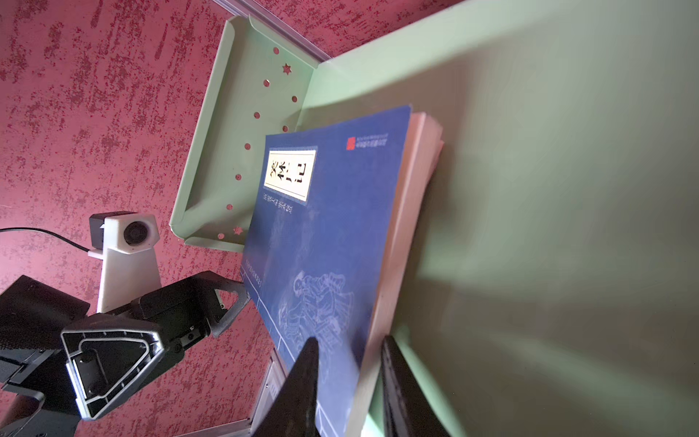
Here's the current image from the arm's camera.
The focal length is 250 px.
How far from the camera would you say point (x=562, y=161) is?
7.6 centimetres
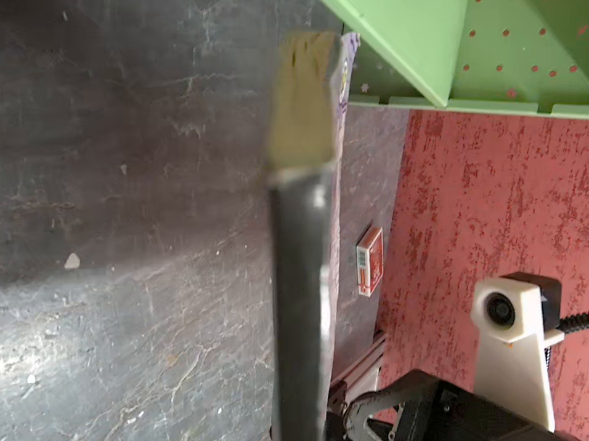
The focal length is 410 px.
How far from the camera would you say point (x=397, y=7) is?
25.8 centimetres
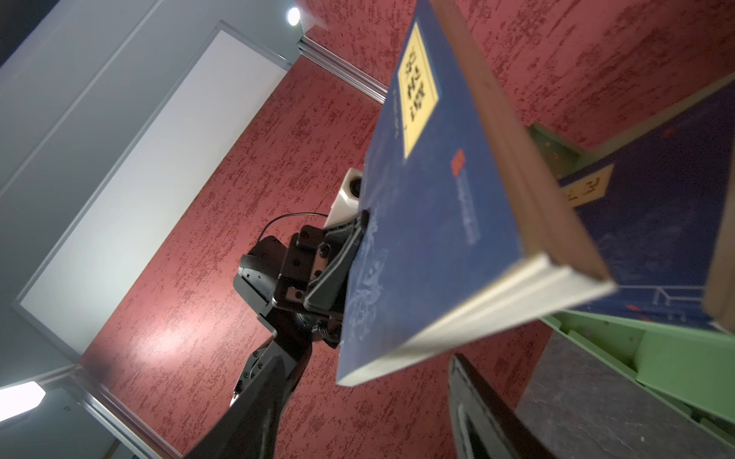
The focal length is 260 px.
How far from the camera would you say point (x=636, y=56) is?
35.3 centimetres
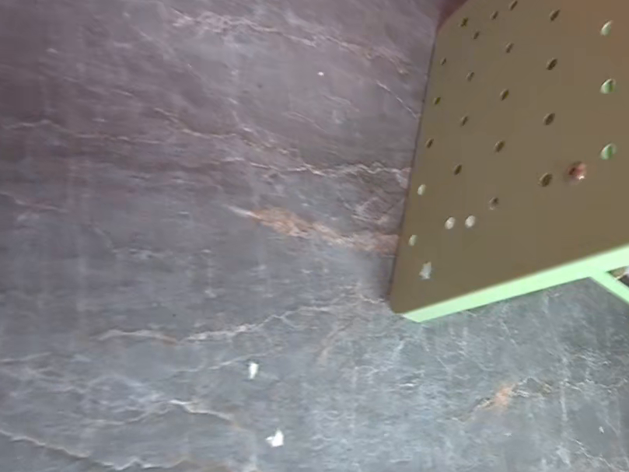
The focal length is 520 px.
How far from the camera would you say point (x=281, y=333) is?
24.6 centimetres
